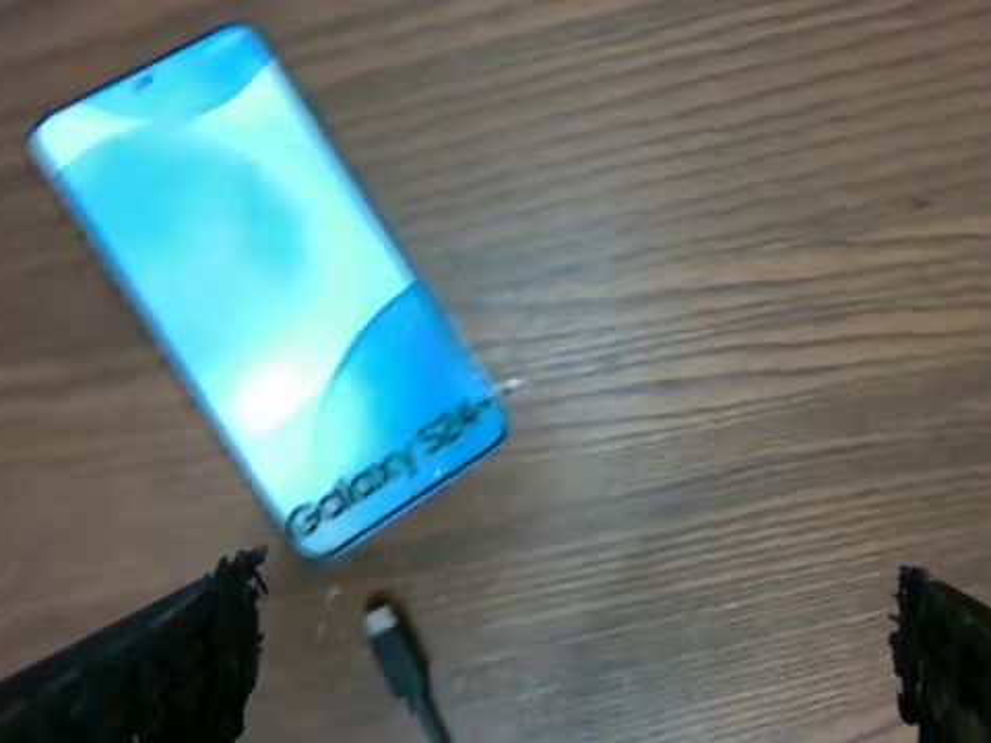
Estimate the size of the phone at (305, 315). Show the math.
Real size ≈ 15.6 cm
Opposite edges: (140, 71), (427, 495)
Apparent size = √((427 − 140)² + (495 − 71)²) = 512 px
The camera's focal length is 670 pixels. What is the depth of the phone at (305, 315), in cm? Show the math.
Distance from the camera = focal length × real size ÷ apparent size = 670 × 15.6 ÷ 512 = 20.4 cm
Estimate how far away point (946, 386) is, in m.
0.243
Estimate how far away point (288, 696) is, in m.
0.202
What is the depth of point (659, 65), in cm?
23.8
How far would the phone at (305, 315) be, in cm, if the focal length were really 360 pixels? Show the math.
Distance from the camera = focal length × real size ÷ apparent size = 360 × 15.6 ÷ 512 = 11.0 cm
